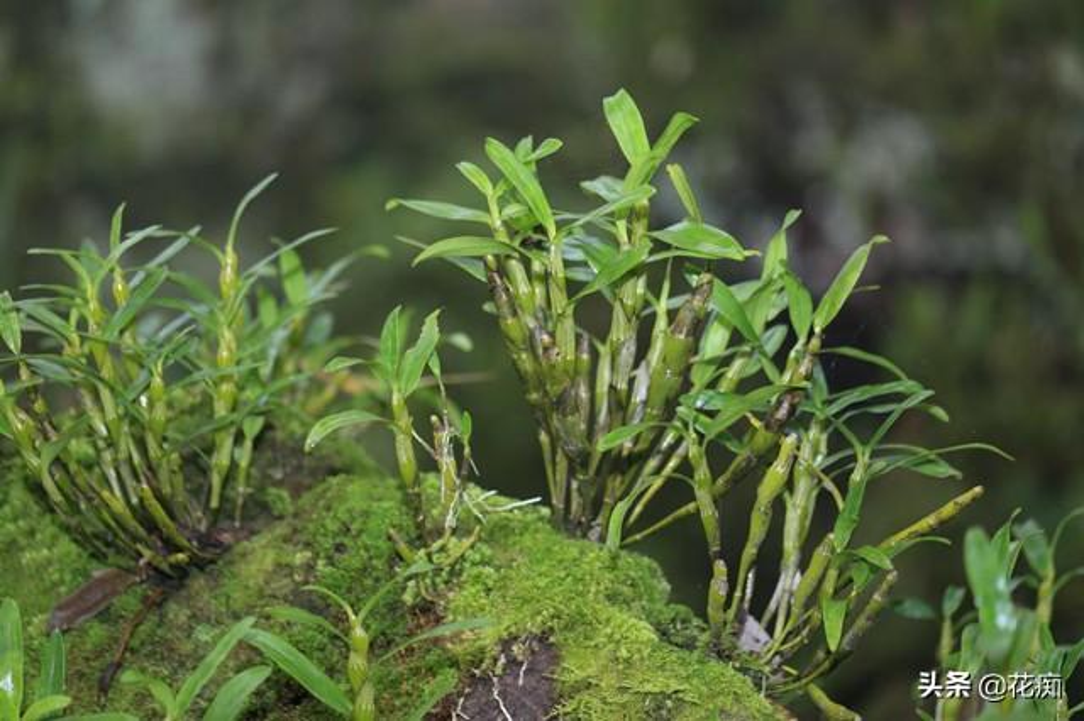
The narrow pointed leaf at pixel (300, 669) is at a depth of twenty-five inches.
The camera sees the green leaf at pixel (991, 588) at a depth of twenty-three inches.
